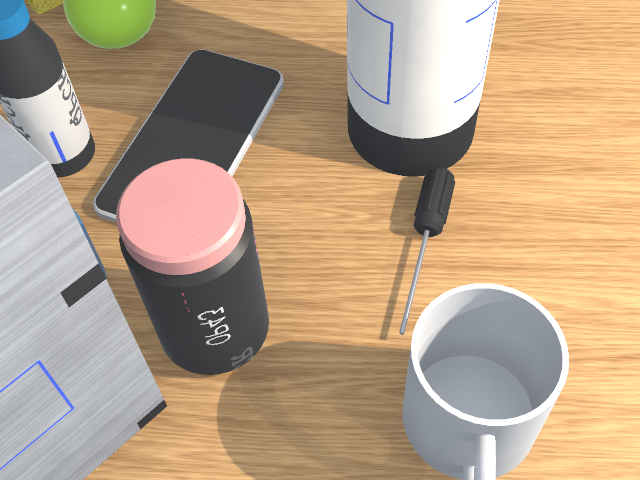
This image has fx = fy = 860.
Between the jar at (195,264) and the phone at (198,120), the nearer to the camera turns out to be the jar.
The camera sees the screwdriver at (430,218) at a depth of five hundred thirty-three millimetres.
Along the camera's viewing axis, the spot at (159,187) is four hundred sixteen millimetres out.
The spot at (422,292) sits five hundred twenty-seven millimetres from the camera.
From the jar at (195,264) to the phone at (198,120) it is two hundred twenty-one millimetres.
The camera depth at the spot at (193,320) is four hundred thirty-eight millimetres.
